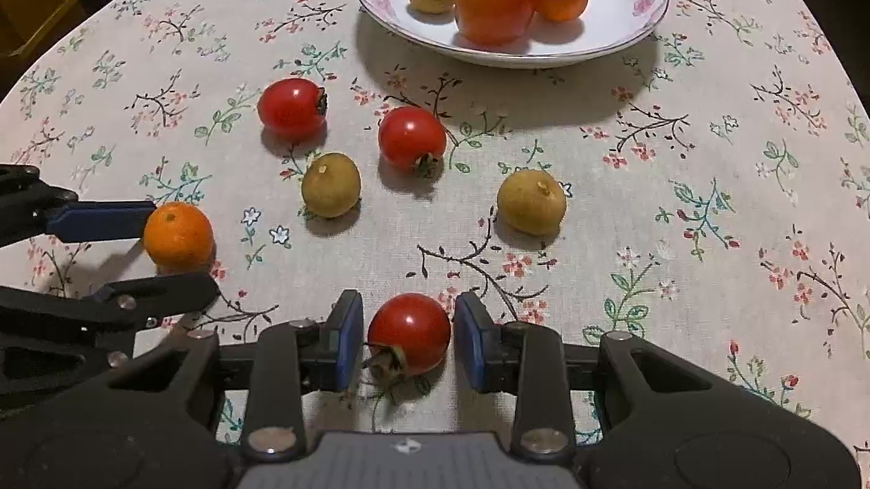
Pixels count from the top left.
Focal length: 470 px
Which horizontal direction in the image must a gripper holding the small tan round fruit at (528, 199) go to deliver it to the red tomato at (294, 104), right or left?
left

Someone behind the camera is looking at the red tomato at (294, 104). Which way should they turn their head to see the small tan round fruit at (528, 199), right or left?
right

